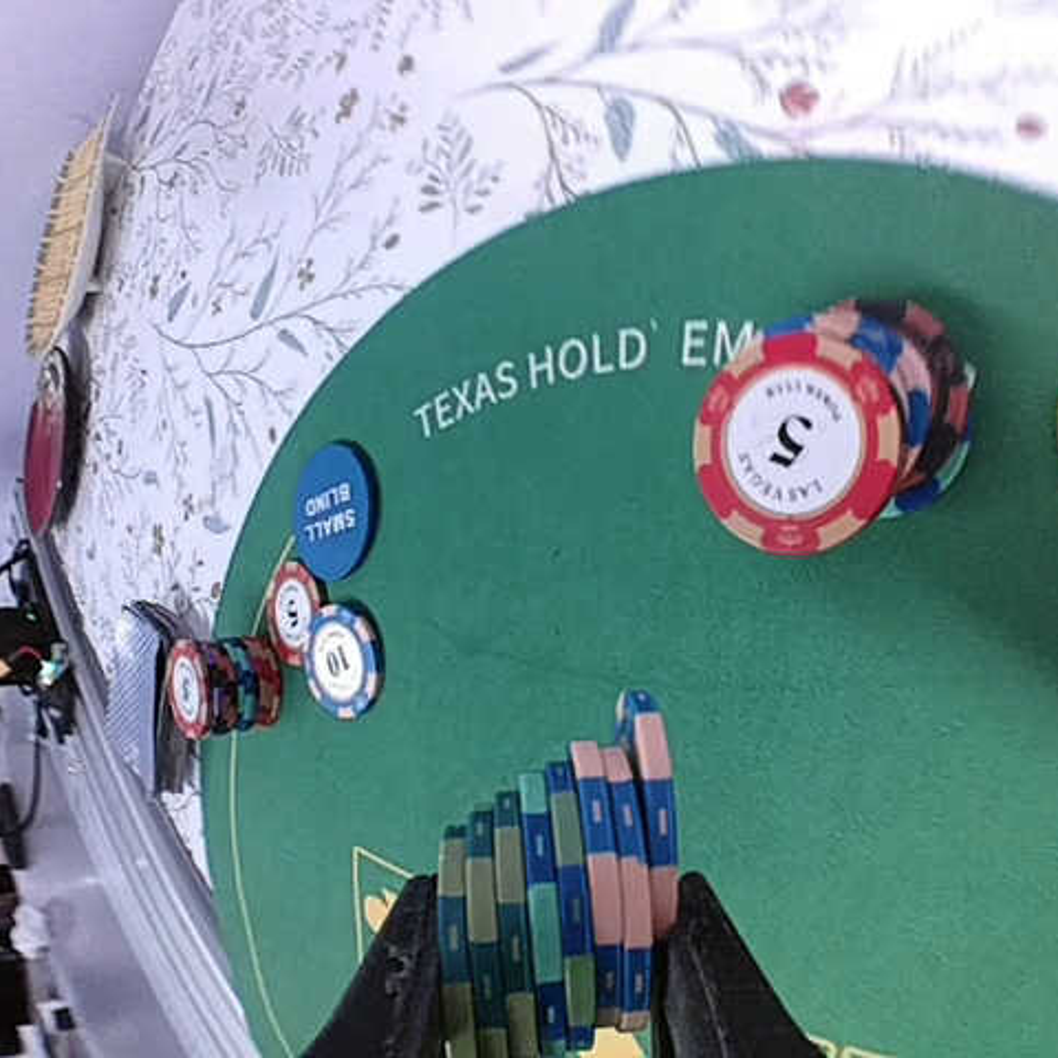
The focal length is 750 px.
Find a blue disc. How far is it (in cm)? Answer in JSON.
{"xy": [336, 494], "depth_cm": 25.6}
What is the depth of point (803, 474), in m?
0.126
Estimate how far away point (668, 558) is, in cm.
17.7
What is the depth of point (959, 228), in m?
0.134
